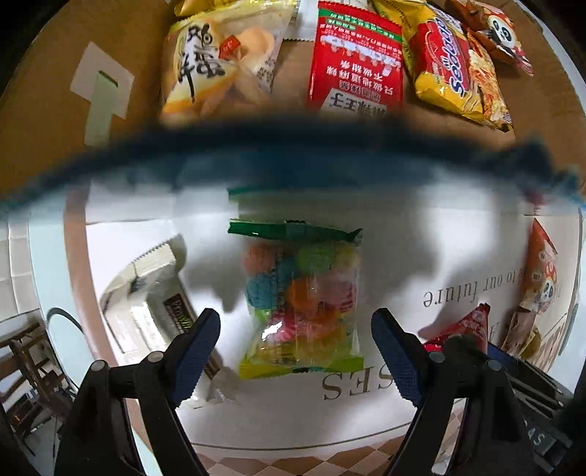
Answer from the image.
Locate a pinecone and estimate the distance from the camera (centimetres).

not in the image

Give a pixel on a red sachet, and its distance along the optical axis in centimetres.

(356,60), 8.7 cm

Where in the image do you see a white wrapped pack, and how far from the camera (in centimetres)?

(146,311), 10.3 cm

